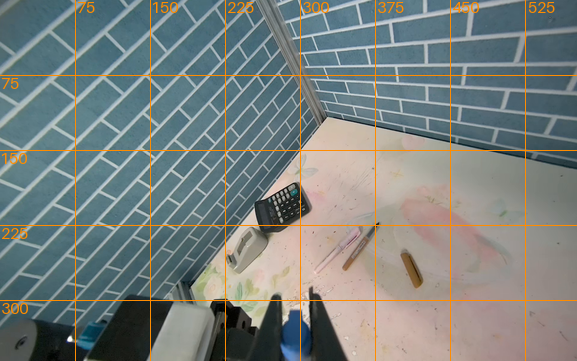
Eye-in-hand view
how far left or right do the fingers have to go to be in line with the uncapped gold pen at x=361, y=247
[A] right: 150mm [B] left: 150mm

[A] right: 150mm

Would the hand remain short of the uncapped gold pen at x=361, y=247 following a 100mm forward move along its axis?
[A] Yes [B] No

[A] Yes

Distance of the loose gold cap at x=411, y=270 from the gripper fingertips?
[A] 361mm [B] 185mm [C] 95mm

[A] 361mm

